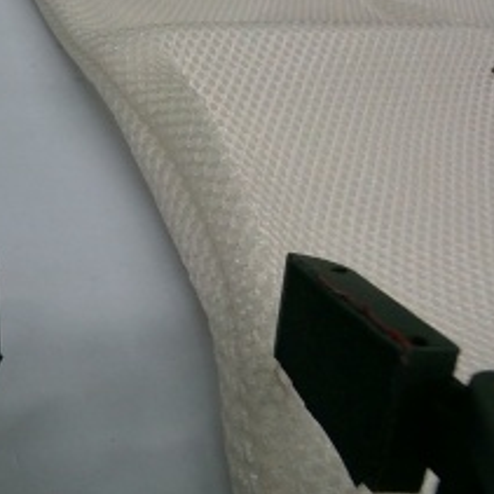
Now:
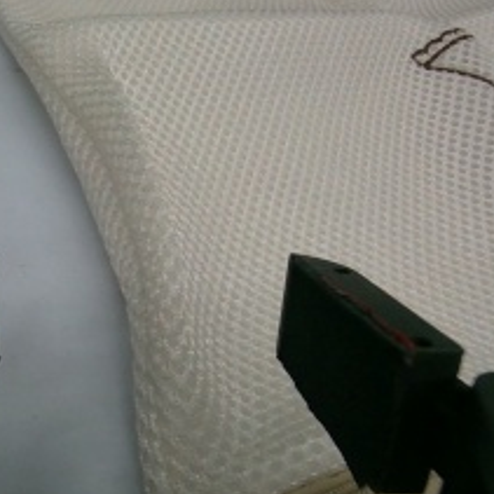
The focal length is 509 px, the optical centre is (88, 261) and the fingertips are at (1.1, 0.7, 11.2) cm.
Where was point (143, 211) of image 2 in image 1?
[229, 222]
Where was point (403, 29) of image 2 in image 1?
[483, 42]
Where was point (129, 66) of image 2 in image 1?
[202, 75]
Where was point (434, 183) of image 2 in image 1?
out of view
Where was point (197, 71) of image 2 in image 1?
[271, 81]
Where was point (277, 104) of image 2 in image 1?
[354, 116]
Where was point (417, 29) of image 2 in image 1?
out of view
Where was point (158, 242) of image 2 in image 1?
[248, 255]
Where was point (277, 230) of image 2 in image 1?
[361, 248]
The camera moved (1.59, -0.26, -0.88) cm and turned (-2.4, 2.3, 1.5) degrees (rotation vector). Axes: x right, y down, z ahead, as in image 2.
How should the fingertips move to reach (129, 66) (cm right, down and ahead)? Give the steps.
Match in image 1: (202, 75)
Lens distortion: small
Corrected for the turn = (202, 75) rotated by (2.4, -2.3, -1.5) degrees = (177, 49)
Parallax in x = 177 - 129 = 48 px
Pixels from centre = 177 - 88 = 89 px
Depth = (focal length * move right - pixels from centre * move ahead) / parallax = (509 * 1.59 - 89 * (-0.88)) / 48 = (809.31 - (-78.32)) / 48 = 887.63 / 48 = 18.5 cm
Right of the camera = (x - centre x) * depth / focal length = (129 - 88) * 18.5 / 509 = 1.5 cm
Down from the camera = (y - centre y) * depth / focal length = (66 - 261) * 18.5 / 509 = -7.1 cm
From the fingertips = (right, down, depth) - fingertips = (1.5, -7.1, 18.5) - (1.1, 0.7, 11.2) = (0.4, -7.8, 7.3) cm
Would the fingertips close on that exact spot? no
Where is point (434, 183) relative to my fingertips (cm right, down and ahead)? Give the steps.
Match in image 1: out of view, so can't triangulate
Estimated depth ≈ 18.9 cm
Right of the camera ≈ 13.0 cm
Down from the camera ≈ -2.9 cm
From the fingertips = (right, down, depth) - fingertips = (13.0, -2.9, 18.9) - (1.1, 0.7, 11.2) = (11.9, -3.6, 7.7) cm
Would the fingertips close on that exact spot? no
